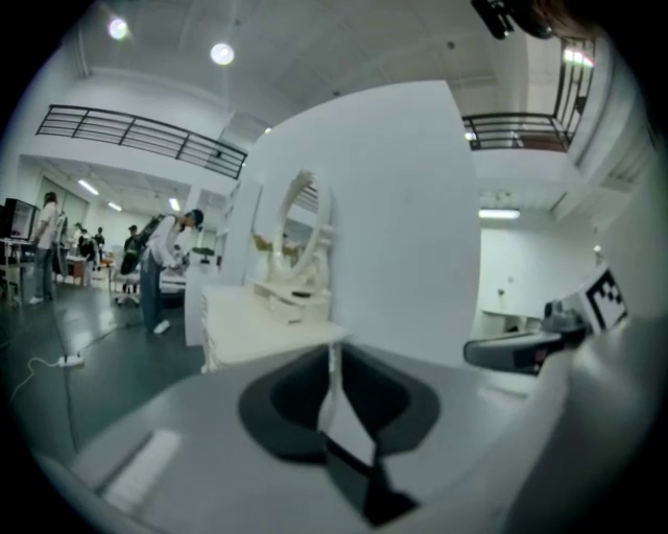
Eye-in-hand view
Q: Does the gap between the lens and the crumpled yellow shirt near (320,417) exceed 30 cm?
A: I can't find the crumpled yellow shirt in this picture.
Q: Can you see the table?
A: yes
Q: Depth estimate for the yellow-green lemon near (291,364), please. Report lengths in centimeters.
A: This image doesn't seem to have a yellow-green lemon in it.
